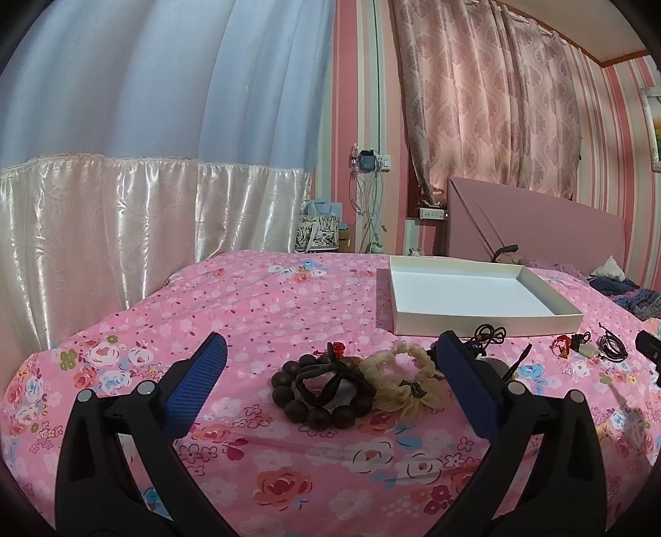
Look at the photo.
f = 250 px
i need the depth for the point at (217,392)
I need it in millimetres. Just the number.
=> 198
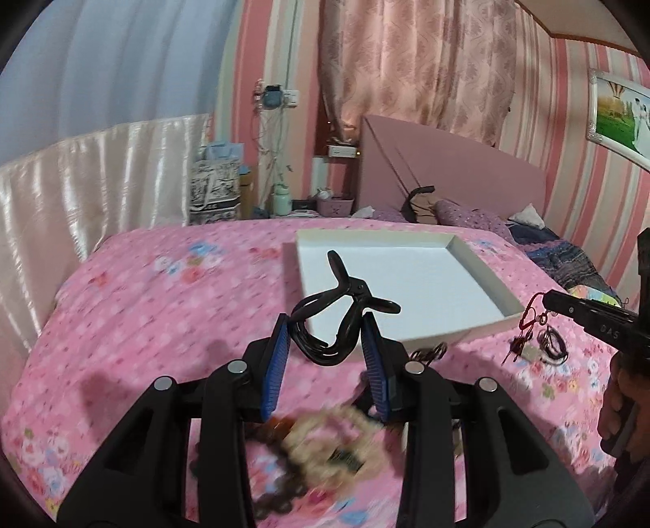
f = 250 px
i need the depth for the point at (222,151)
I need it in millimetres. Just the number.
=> 1071
